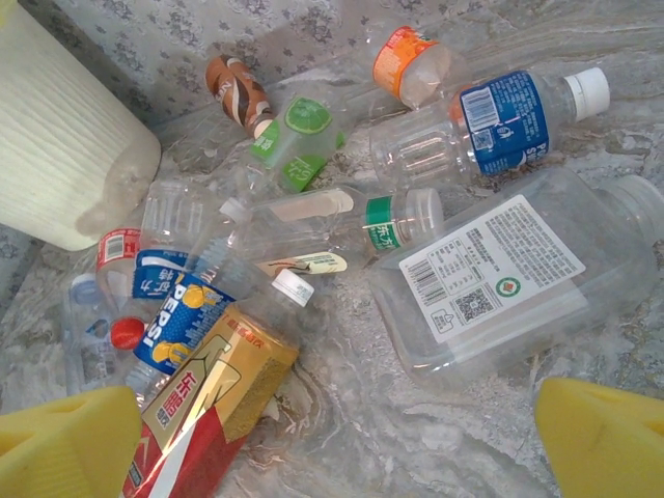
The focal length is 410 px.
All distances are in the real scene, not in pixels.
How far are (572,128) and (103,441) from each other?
1.122ft

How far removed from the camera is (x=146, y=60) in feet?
1.937

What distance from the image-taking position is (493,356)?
221mm

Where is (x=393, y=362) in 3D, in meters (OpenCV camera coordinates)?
(0.042, 0.079, 0.282)

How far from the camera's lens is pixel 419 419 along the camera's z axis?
0.255m

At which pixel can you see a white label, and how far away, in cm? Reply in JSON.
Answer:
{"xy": [498, 281], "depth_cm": 22.2}

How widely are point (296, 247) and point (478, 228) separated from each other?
0.137 m

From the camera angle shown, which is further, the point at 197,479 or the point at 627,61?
the point at 627,61

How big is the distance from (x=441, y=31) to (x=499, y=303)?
0.342 meters

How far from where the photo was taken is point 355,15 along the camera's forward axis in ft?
1.573

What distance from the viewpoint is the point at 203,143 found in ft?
1.842

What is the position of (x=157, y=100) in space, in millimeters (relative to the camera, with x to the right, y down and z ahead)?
(-288, -244, 657)

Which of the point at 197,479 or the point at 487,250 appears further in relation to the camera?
the point at 197,479

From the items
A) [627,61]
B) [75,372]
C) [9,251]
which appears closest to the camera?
[627,61]

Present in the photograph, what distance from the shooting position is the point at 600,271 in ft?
0.654

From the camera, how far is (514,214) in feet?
0.773

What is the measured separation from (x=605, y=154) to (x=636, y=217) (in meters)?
0.090

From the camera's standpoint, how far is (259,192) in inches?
14.92
